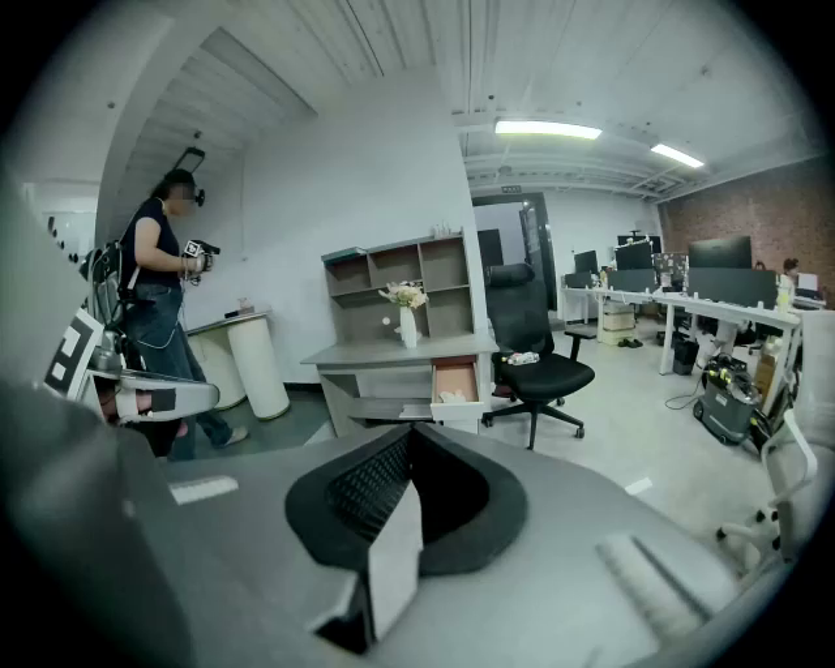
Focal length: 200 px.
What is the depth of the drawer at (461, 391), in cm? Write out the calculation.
True size ≈ 19.7 cm
Edge pixels: (432, 391), (478, 391)
Size in pixels = 478 − 432 = 46 px
Depth = focal length × true size / size in pixels = 200 × 19.7 / 46 = 85.7 cm
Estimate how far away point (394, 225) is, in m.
1.136
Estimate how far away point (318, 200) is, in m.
1.193
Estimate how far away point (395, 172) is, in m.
1.063
